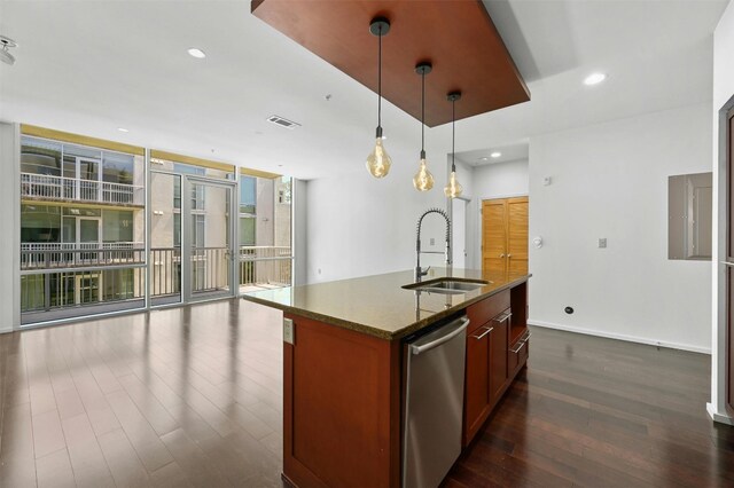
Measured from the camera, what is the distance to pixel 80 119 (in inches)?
157

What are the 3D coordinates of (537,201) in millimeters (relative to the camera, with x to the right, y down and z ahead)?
(2425, -612, 4523)

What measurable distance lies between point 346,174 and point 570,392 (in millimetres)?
5843

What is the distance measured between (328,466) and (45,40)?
3.52 metres

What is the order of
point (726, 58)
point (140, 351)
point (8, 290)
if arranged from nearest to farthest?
point (726, 58) < point (140, 351) < point (8, 290)

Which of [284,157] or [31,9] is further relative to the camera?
[284,157]

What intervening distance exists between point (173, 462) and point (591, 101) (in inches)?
185

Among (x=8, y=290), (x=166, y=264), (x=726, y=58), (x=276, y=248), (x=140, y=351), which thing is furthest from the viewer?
(x=276, y=248)

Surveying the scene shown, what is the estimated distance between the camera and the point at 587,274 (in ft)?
13.6

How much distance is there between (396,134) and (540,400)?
3.61 m

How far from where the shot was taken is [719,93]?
2.17 metres

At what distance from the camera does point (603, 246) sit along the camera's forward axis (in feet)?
13.2

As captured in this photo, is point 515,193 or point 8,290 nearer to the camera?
point 8,290

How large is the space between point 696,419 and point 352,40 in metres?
3.50

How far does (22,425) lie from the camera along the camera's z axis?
2.08 m

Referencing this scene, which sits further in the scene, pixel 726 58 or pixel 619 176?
pixel 619 176

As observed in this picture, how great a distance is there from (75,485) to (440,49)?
131 inches

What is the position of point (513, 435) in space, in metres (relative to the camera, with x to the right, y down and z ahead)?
(0.93, 1.22, 2.03)

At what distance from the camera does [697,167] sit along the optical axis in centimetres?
348

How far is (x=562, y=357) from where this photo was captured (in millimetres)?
3318

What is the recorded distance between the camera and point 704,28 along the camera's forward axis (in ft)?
7.23

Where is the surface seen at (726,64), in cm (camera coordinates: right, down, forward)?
(233, -116, 206)

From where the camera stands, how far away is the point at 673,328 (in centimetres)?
362
